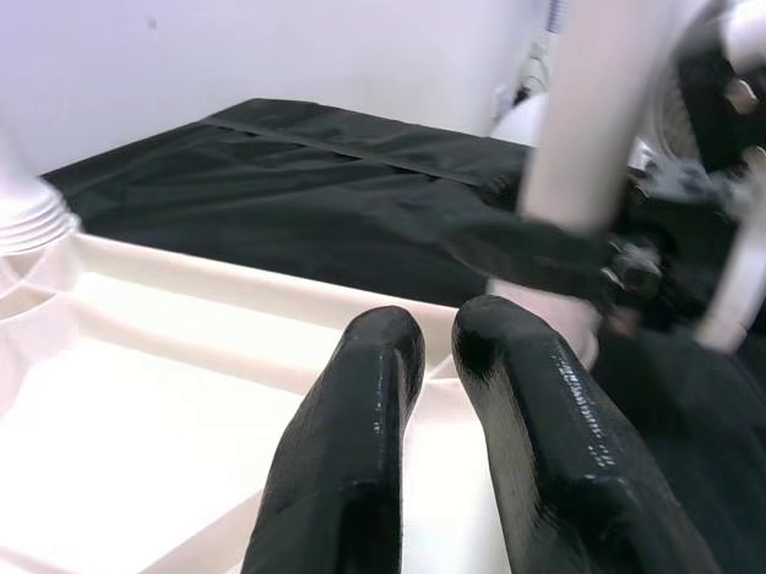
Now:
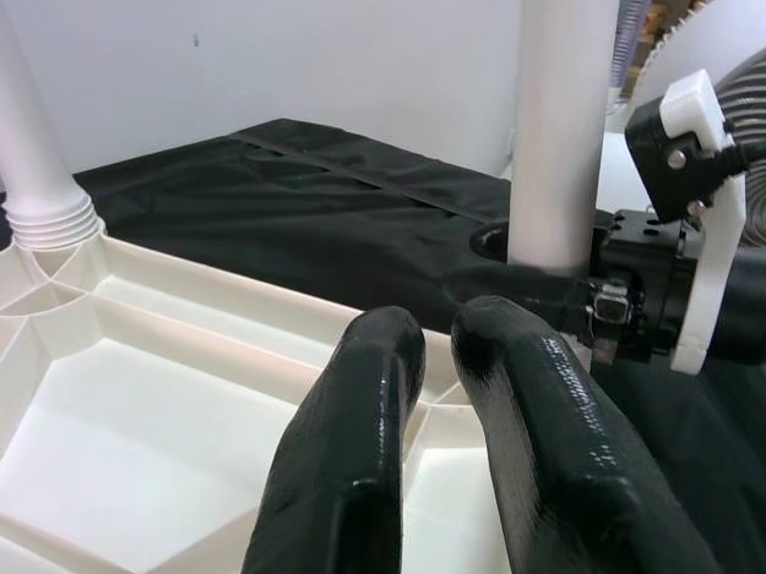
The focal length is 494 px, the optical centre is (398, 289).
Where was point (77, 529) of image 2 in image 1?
[64, 534]
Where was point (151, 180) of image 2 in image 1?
[121, 173]
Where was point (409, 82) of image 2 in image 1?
[382, 48]
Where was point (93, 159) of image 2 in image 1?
[58, 159]
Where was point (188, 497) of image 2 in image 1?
[177, 490]
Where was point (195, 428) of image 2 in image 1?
[181, 420]
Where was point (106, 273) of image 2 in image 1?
[82, 271]
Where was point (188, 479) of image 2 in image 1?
[176, 472]
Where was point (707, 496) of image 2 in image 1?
[717, 437]
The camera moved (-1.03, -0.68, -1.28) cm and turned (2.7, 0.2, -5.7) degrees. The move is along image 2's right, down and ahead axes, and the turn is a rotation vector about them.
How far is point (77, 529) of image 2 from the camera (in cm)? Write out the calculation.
In image 1: (64, 534)
Lens distortion: small
Corrected for the turn = (64, 534) rotated by (-2.7, -0.2, 5.7) degrees = (29, 529)
Parallax in x = 29 - 77 = -48 px
Pixels from centre = 29 - 398 = -369 px
Depth = (focal length · move right - pixels from centre · move ahead) / parallax = (494 · (-1.03) - (-369) · (-1.28)) / (-48) = (-508.82 - 472.32) / (-48) = -981.14 / (-48) = 20.4 cm
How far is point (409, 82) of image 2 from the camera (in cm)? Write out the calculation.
In image 1: (382, 48)
Lens distortion: small
Corrected for the turn = (382, 48) rotated by (-2.7, -0.2, 5.7) degrees = (403, 76)
Parallax in x = 403 - 409 = -6 px, too small to triangulate
Estimated depth ≈ 83.1 cm
